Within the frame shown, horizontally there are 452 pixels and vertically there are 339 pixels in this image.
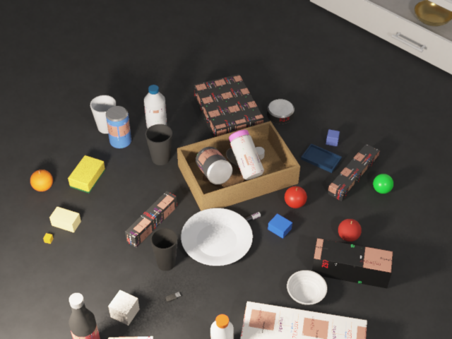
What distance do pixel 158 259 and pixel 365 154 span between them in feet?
2.320

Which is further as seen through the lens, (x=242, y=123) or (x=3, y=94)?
(x=3, y=94)

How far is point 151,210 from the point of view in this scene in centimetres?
202.1

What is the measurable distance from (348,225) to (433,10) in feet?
3.607

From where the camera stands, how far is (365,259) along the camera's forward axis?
74.04 inches

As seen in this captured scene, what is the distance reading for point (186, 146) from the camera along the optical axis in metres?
2.146

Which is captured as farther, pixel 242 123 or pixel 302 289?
pixel 242 123

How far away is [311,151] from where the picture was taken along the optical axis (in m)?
2.235

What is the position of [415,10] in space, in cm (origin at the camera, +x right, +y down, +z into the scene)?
(68.3, -57.1, 264.7)

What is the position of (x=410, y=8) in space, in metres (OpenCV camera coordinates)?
(0.679, -0.591, 2.704)

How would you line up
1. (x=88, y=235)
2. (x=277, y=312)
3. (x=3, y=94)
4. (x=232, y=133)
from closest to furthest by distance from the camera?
1. (x=277, y=312)
2. (x=88, y=235)
3. (x=232, y=133)
4. (x=3, y=94)

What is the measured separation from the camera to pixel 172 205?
206.1cm

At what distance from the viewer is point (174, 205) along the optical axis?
207.3cm

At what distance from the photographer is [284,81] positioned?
2.454 m

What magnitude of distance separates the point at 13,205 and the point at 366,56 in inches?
50.55

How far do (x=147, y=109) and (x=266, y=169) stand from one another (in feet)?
1.323

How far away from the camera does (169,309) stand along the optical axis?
1.865 meters
